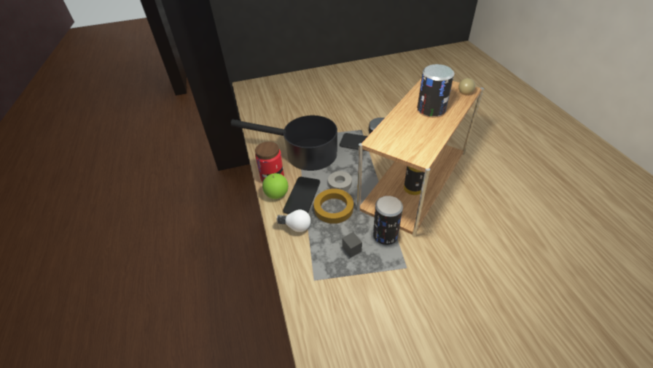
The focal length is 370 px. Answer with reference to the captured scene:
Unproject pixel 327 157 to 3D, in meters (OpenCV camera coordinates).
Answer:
(0.003, -0.083, 1.143)

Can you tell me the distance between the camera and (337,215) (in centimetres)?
99.6

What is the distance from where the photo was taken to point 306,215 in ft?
3.167

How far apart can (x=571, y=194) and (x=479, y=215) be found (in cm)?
28.8

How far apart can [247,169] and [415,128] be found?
180.3 cm

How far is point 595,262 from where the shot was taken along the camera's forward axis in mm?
890

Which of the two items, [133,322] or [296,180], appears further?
[133,322]

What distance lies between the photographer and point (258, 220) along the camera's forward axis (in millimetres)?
2212

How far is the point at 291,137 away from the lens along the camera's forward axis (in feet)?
4.008

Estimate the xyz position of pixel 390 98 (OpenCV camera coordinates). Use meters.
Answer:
(0.249, -0.332, 1.438)

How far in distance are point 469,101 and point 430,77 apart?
182mm

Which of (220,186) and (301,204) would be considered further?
(220,186)

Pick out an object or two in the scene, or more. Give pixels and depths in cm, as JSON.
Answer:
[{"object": "jar", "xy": [268, 159], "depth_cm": 105.0}, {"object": "phone", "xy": [302, 195], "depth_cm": 107.5}, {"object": "pot", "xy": [304, 136], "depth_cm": 126.2}, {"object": "ball", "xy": [466, 86], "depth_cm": 97.5}]

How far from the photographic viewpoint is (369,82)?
1.531m

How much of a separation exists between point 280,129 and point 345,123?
0.281 metres

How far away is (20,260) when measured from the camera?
6.792ft

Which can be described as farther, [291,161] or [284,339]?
[284,339]

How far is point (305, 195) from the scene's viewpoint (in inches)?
42.29
